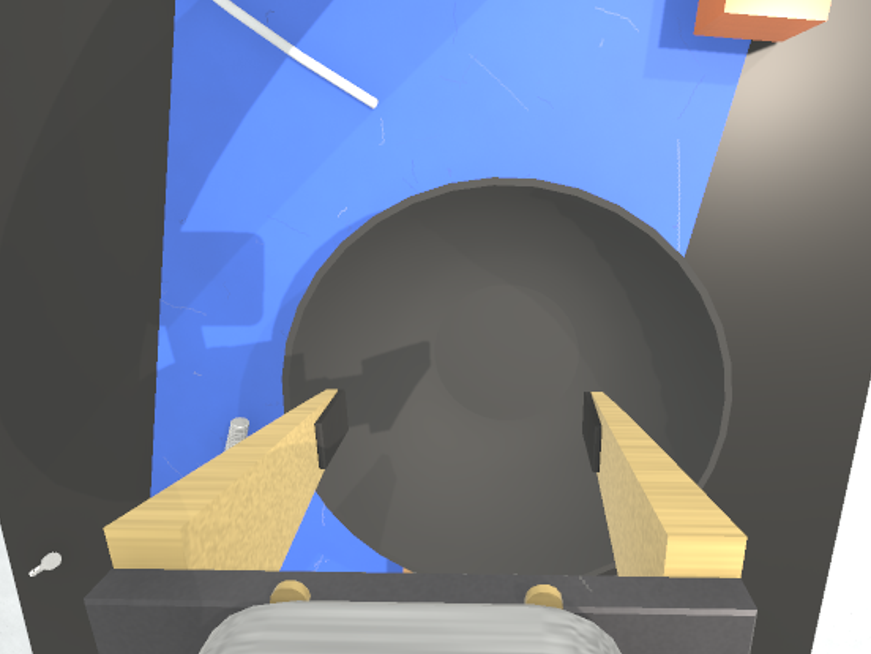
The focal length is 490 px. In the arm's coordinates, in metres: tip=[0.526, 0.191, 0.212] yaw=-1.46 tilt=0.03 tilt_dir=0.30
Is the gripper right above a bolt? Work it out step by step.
Bolt: pixel (48, 563)
Where the gripper would land: (487, 294)
Offset right in the picture ≈ -0.274 m
Offset up in the picture ≈ -0.176 m
Picture right, in the arm's axes = (cos(yaw), sin(yaw)) = (cos(-1.46), sin(-1.46)) = (0.111, -0.994)
Picture up, in the arm's axes = (-sin(yaw), cos(yaw)) = (0.994, 0.111)
Move = offset right × picture right + offset up × picture up = -0.274 × (0.111, -0.994) + (-0.176) × (0.994, 0.111) = (-0.205, 0.253) m
Goal = tip + move = (0.526, 0.191) + (-0.205, 0.253) = (0.321, 0.444) m
Distance to move = √((-0.205)² + 0.253²) = 0.326 m
Lined up (within 0.02 m)? 0.326 ≥ 0.02, so no
